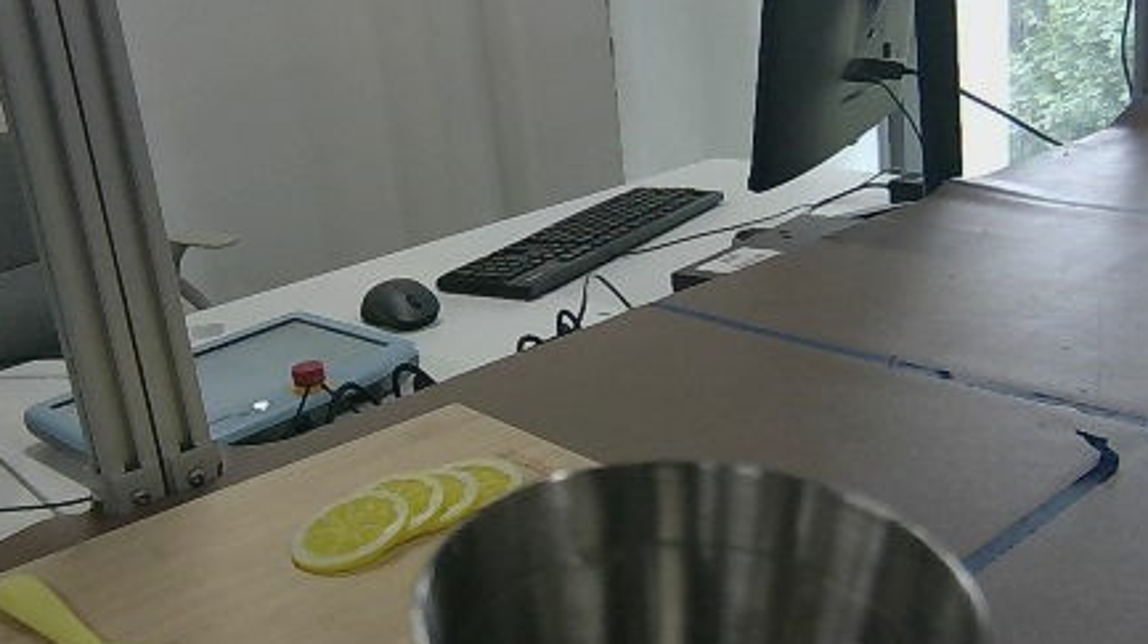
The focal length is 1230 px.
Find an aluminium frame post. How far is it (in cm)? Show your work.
Pixel: (64, 102)
Endpoints: (1, 102), (130, 72)
Size in the image = sqrt((130 - 1)**2 + (102 - 72)**2) = 132 px
Physical size ~ 6.4 cm
Depth = focal length * physical size / size in the image = 1230 * 6.4 / 132 = 59.6 cm
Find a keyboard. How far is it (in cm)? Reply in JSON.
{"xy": [584, 242], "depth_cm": 147.8}
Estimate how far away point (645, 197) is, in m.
1.68
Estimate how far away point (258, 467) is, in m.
0.71
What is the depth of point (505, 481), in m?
0.63
